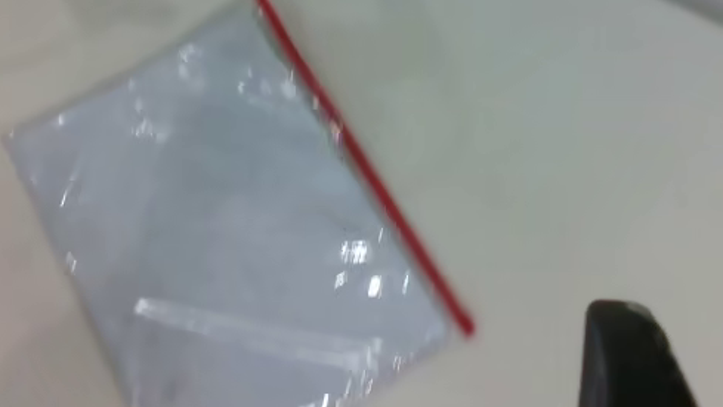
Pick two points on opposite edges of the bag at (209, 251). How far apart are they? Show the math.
Real span ~ 23.1 cm
Edges: (90, 322), (366, 158)
Apparent span = sqrt((366 - 90)**2 + (322 - 158)**2) = 321 px
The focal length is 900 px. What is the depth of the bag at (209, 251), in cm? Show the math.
Depth = focal length * real span / apparent span = 900 * 23.1 / 321 = 64.8 cm
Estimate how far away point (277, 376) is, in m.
0.629
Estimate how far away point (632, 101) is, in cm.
70.6
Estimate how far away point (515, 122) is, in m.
0.701
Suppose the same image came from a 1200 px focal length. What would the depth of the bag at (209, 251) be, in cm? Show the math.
Depth = focal length * real span / apparent span = 1200 * 23.1 / 321 = 86.4 cm
